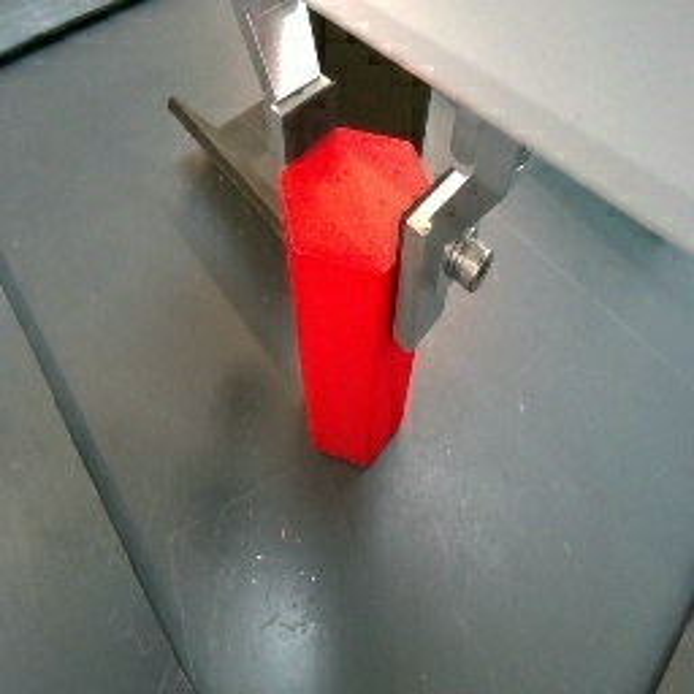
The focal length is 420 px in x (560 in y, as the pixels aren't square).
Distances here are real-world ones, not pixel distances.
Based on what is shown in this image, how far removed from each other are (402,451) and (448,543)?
0.122 feet

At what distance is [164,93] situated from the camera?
1.052 ft

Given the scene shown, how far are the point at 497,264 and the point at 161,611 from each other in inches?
8.72

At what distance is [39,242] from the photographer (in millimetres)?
257

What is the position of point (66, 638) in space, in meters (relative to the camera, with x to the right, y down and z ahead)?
(-0.097, 0.078, 0.148)

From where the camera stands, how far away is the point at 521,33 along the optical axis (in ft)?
0.22

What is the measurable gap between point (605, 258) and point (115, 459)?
28.8 centimetres

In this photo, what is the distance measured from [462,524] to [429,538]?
1.6 centimetres

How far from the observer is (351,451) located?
192 mm

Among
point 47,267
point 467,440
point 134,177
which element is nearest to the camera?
point 467,440

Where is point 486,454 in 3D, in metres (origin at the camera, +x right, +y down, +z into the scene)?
(0.071, 0.039, 0.204)

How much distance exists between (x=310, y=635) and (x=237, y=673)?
1.19 inches

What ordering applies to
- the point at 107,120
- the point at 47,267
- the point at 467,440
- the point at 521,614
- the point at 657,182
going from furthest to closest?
the point at 107,120, the point at 47,267, the point at 467,440, the point at 521,614, the point at 657,182

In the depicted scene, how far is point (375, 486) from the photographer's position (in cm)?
19.7

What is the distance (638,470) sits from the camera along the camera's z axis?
0.659 ft

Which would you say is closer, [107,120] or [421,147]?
[421,147]

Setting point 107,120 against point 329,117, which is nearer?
point 329,117

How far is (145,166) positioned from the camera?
0.29 metres

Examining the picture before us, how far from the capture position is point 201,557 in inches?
7.20

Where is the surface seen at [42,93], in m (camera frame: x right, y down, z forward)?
(-0.226, -0.145, 0.319)

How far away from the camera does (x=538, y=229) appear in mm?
266

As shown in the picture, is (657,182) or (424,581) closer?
(657,182)

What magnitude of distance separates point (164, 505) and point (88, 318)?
0.324 feet
